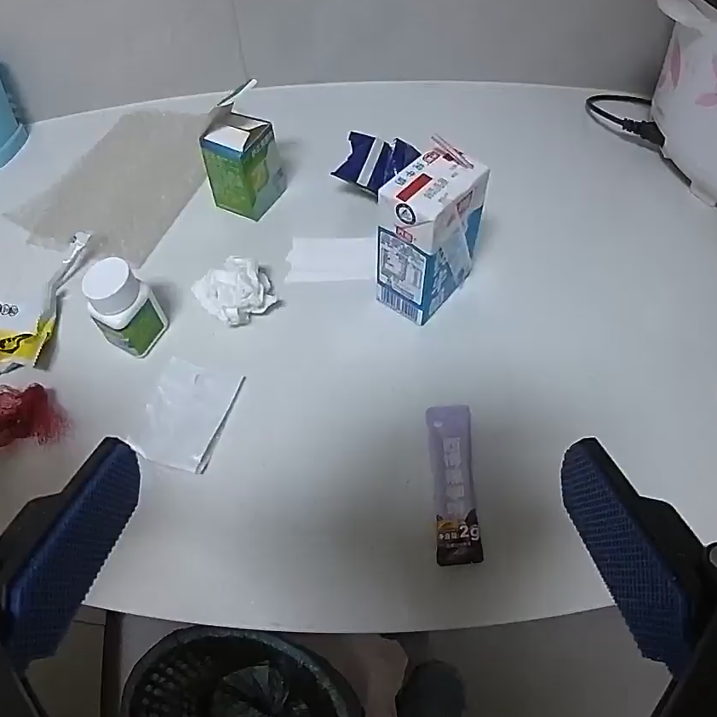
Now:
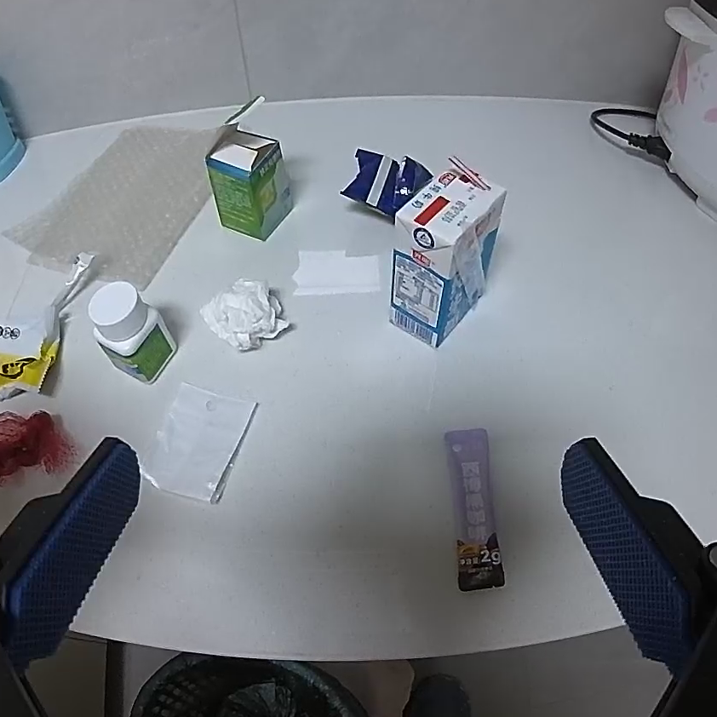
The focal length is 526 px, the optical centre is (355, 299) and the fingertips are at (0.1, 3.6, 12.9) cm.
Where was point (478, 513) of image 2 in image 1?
[458, 488]
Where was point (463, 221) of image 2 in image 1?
[444, 198]
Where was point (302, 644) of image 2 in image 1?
[286, 615]
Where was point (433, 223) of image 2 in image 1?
[415, 199]
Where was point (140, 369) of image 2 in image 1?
[132, 343]
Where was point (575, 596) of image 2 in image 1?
[560, 573]
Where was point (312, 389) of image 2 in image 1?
[298, 364]
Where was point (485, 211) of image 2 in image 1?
[467, 188]
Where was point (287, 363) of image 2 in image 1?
[274, 338]
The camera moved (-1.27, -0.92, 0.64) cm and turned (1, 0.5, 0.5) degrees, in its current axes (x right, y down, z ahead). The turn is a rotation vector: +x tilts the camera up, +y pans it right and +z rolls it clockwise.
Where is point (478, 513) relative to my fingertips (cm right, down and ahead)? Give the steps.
In image 1: (458, 488)
Lens distortion: too large to triangulate
Estimated depth ≈ 29.2 cm
Right of the camera ≈ 7.4 cm
Down from the camera ≈ 12.8 cm
From the fingertips = (right, down, depth) - fingertips = (7.4, 12.8, 29.2) - (0.1, 3.6, 12.9) = (7.3, 9.2, 16.3) cm
Is that point where the fingertips would close? no
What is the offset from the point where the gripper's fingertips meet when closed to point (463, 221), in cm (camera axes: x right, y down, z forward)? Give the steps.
In image 1: (444, 198)
Lens distortion: small
Corrected for the turn = (444, 198) rotated by (-1, -0.5, -0.5) degrees = (438, 207)
Shift in x = 438 - 463 = -25 px
Pixels from centre = 438 - 355 = 83 px
Depth = (focal length · move right - pixels from centre · move ahead) / shift = (526 · (-1.27) - 83 · 0.64) / (-25) = (-668.02 - 53.12) / (-25) = -721.14 / (-25) = 28.8 cm
Right of the camera ≈ 6.0 cm
Down from the camera ≈ -4.4 cm
From the fingertips = (right, down, depth) - fingertips = (6.0, -4.4, 28.8) - (0.1, 3.6, 12.9) = (5.9, -8.0, 15.9) cm
Is that point where the fingertips would close? no
